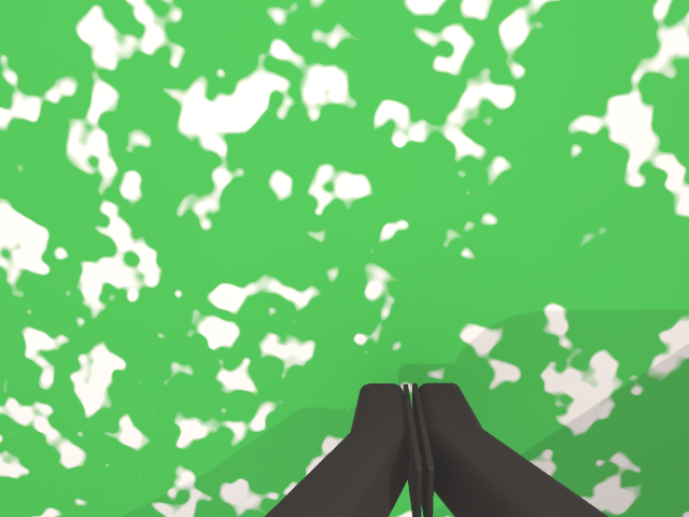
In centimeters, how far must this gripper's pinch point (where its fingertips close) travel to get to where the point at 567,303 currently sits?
4.3

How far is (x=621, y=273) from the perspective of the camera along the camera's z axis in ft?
0.379

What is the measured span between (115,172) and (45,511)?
0.312ft

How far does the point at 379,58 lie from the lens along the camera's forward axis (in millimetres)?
106

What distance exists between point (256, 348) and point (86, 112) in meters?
0.064

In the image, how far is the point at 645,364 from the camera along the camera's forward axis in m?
0.121

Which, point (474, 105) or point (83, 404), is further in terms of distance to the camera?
point (83, 404)

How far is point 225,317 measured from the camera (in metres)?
0.123

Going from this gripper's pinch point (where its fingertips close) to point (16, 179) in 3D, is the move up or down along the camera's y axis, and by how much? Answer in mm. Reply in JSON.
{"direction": "up", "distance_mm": 51}

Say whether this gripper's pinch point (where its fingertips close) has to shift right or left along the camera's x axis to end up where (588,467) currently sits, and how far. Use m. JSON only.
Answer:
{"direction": "right", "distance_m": 0.046}

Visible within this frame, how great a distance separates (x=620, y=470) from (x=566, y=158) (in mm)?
78

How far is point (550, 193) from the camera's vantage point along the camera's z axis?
112 millimetres

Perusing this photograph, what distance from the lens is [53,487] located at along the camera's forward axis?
0.139 m

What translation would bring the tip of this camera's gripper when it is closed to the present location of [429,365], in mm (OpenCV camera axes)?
(6, -8, 9)

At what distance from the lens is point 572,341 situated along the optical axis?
12.1cm

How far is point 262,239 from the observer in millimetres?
118

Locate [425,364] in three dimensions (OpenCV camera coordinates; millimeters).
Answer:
(19, 25, 124)

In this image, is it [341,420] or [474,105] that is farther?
[341,420]

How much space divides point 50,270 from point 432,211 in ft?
0.292

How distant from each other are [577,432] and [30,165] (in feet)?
0.462

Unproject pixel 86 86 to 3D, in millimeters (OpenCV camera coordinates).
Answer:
(-54, -36, 110)

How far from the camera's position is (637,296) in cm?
11.7

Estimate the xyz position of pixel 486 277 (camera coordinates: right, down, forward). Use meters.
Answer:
(0.032, 0.004, 0.117)

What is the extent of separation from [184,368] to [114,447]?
3.0cm
